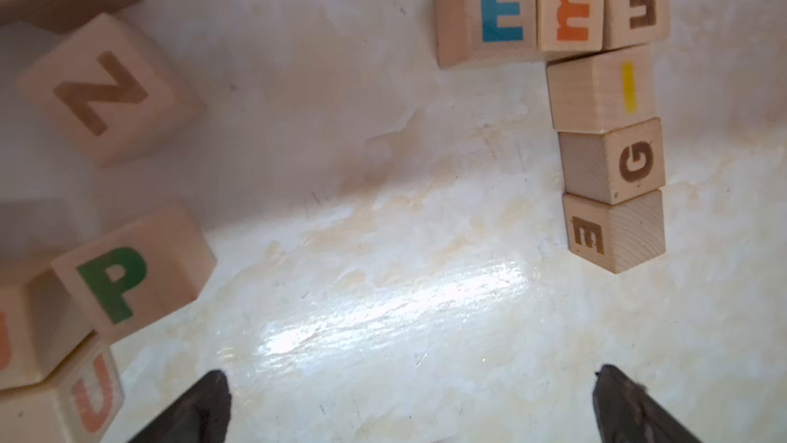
Suppose the image is mirrored across its vertical midline. Is the orange-lettered block at pixel (22, 436) then left or right of centre?
Answer:
right
Which of the image's two halves, left or right, should you print if you want the cube at pixel (134, 275) in the print?
Answer:
left
Hooking the orange-lettered block at pixel (22, 436) and towing it rightward across the picture would take it which way, toward the centre or away from the centre?
Answer:
toward the centre
